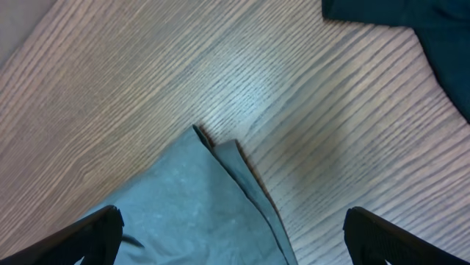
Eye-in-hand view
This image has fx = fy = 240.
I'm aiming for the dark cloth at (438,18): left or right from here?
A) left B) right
B
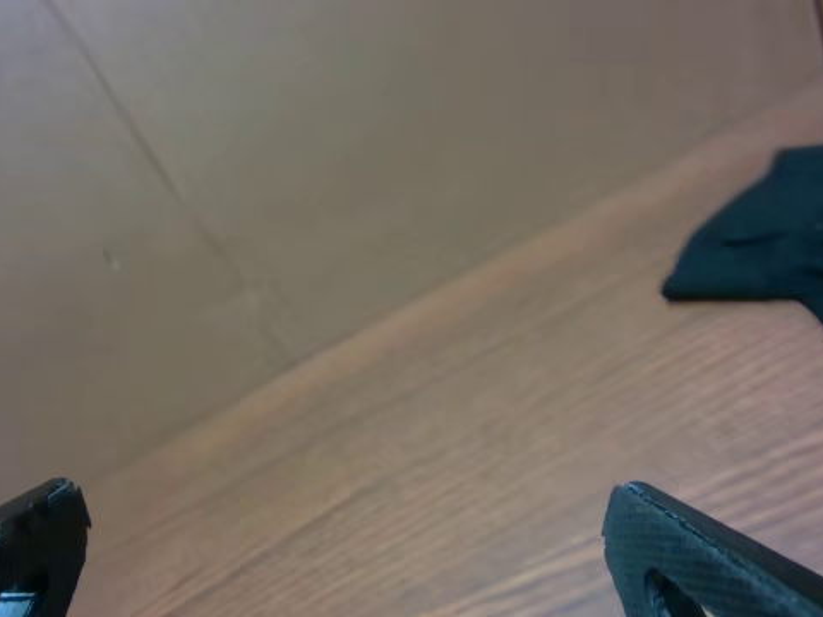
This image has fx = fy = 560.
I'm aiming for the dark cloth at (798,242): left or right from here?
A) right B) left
A
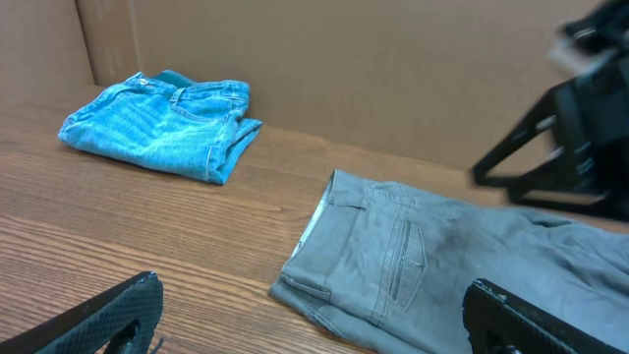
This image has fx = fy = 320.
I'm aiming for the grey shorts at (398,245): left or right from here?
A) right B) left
A
